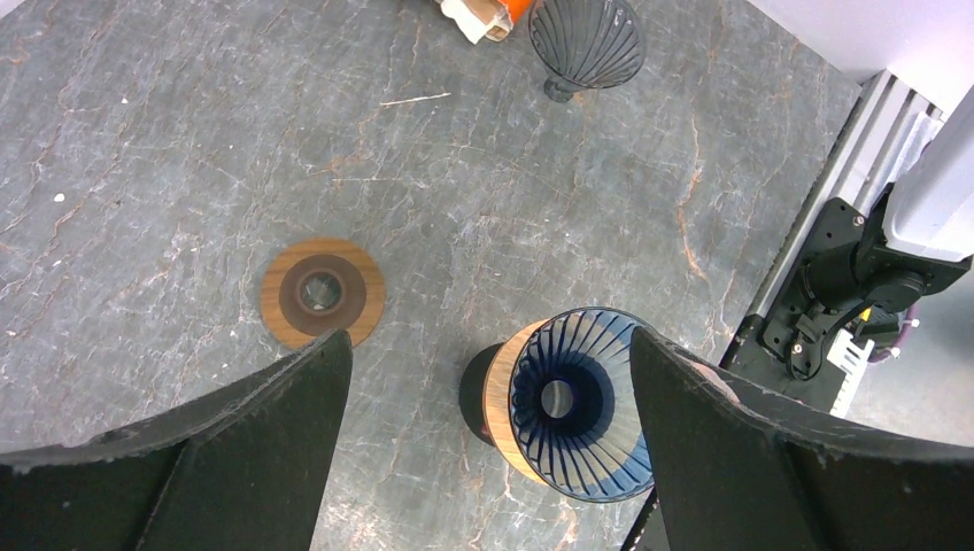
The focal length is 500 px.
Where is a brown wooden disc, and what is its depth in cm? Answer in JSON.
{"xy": [333, 261], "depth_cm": 41.8}
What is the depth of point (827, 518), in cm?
6.0
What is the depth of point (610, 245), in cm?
48.5
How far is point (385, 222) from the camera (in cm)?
44.8
